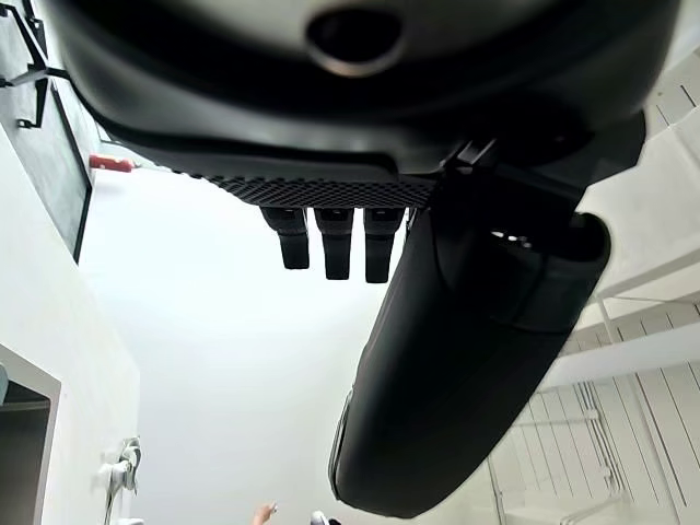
<question>Depth check: which is nearer the camera, the spot at column 73, row 84 or the spot at column 399, row 470?</question>
<answer>The spot at column 73, row 84</answer>
<question>Check: the spot at column 368, row 398 nearer than 0.2 m to camera? True or false?</question>
<answer>True</answer>
<question>Tell me if the spot at column 442, row 283 is farther away than the spot at column 445, row 454. True or false?</question>
<answer>False</answer>
<question>From the camera, how far is the spot at column 383, row 334 in m? A rough figure will do.</question>
<answer>Approximately 0.08 m</answer>
<question>I'd like the distance from the camera to the spot at column 376, row 196. Use m. A rough figure will do.</question>
<answer>Approximately 0.08 m</answer>
